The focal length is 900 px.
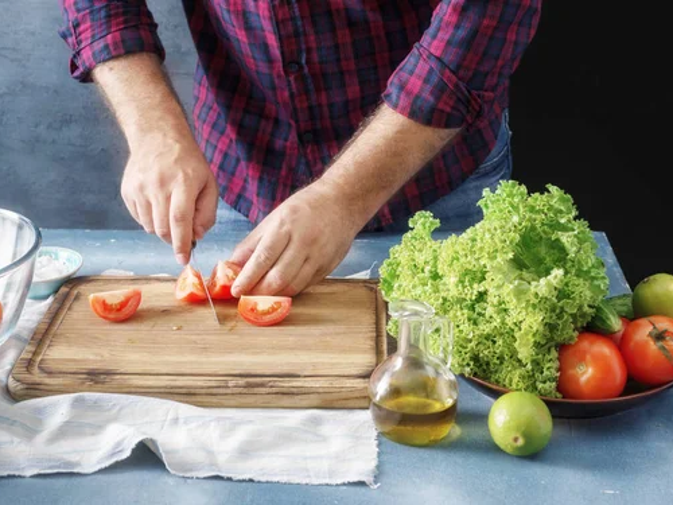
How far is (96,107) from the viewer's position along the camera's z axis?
10.6 ft

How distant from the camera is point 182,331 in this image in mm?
1496

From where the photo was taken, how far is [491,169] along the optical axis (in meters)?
2.17

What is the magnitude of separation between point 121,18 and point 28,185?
1.65m

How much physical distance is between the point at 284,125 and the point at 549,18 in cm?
113

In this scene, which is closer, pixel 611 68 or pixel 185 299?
pixel 185 299

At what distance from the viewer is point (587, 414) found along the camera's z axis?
48.3 inches

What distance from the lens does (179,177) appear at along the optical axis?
163 cm

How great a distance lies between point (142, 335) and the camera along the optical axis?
1.48 meters

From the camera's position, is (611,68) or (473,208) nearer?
(473,208)

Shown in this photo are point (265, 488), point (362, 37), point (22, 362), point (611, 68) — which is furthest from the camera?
point (611, 68)

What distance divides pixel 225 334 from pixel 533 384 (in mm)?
524

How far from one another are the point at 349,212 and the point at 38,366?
606mm

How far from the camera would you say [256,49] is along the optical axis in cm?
198

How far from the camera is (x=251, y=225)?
2.20 m

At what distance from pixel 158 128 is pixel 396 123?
0.47 meters

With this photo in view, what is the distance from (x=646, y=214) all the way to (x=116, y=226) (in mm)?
1915

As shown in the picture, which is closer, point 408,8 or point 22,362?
point 22,362

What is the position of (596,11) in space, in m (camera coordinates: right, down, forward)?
(0.79, -0.73, 2.75)

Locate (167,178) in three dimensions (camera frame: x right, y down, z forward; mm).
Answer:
(-309, -135, 1641)

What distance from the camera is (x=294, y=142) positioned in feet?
6.77

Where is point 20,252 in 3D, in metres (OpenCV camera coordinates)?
(-0.56, 0.00, 1.59)

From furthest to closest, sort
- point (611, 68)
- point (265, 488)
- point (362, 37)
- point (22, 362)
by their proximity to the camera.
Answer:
1. point (611, 68)
2. point (362, 37)
3. point (22, 362)
4. point (265, 488)
